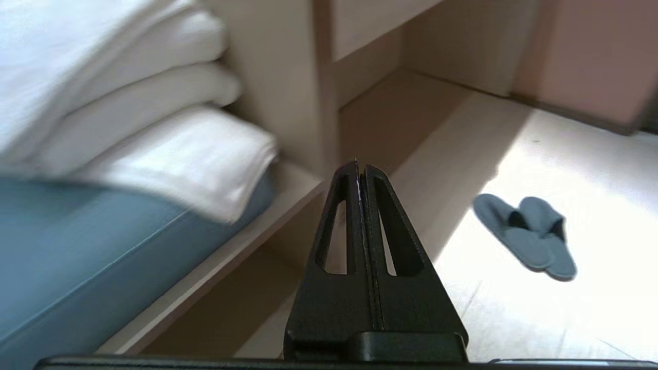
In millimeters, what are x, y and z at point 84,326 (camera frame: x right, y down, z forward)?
(-232, 130, 309)

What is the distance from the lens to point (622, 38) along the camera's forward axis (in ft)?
3.636

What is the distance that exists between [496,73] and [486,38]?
151 millimetres

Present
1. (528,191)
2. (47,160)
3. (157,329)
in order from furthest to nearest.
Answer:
1. (528,191)
2. (157,329)
3. (47,160)

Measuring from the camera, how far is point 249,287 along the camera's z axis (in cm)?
79.0

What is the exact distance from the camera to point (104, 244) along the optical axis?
1.042 ft

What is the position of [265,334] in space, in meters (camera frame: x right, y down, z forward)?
(-0.140, 0.315, 0.713)

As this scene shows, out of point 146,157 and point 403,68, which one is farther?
point 403,68

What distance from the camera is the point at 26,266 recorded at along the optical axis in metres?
0.302

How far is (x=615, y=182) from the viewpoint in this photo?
3.533ft

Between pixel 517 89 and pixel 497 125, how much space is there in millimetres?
232

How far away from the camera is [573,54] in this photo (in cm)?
121.7

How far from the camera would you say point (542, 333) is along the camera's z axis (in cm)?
74.8

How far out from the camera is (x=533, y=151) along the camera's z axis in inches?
47.35

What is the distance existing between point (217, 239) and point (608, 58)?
1436mm

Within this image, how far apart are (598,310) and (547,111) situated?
0.890 m

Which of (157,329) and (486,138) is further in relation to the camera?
(486,138)
